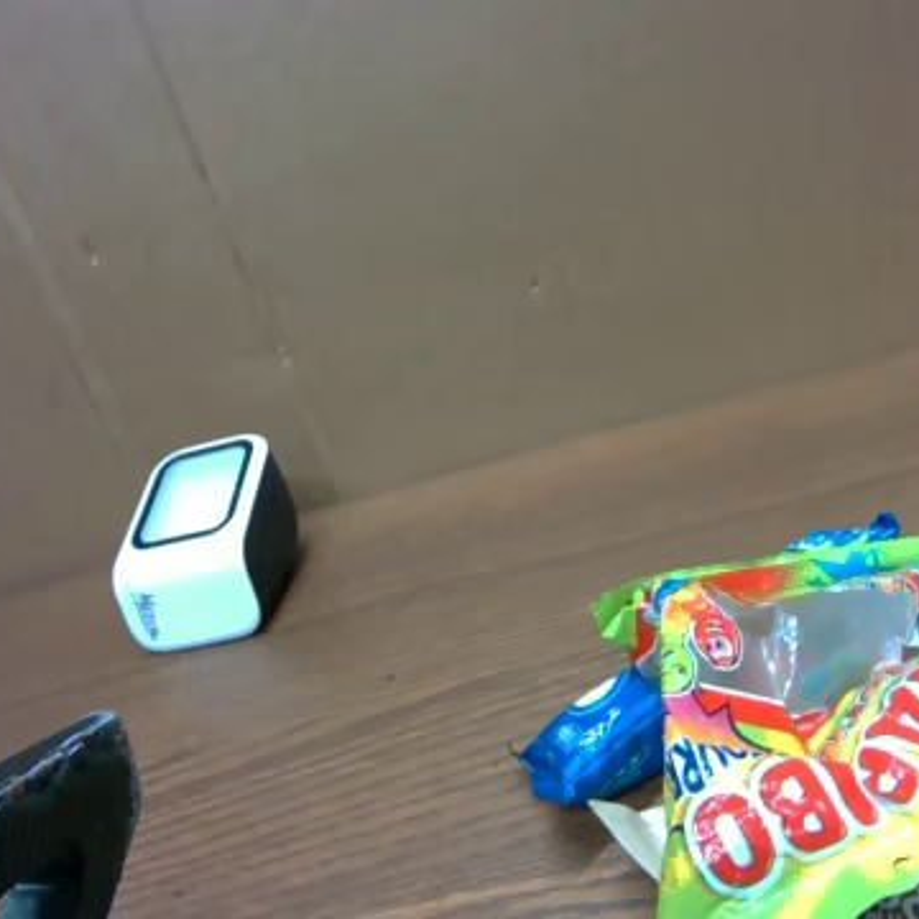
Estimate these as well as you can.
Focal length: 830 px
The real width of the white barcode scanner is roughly 117 millimeters.
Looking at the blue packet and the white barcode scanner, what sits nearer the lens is the blue packet.
